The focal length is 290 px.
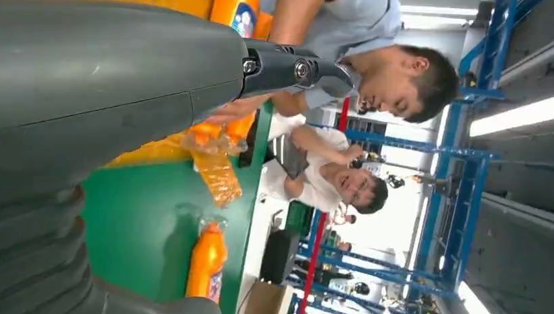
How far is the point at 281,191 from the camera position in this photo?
1.26 meters

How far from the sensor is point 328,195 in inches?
52.06

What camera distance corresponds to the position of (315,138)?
1.23m

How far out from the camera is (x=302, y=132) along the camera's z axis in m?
1.24

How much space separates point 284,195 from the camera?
1.31 metres
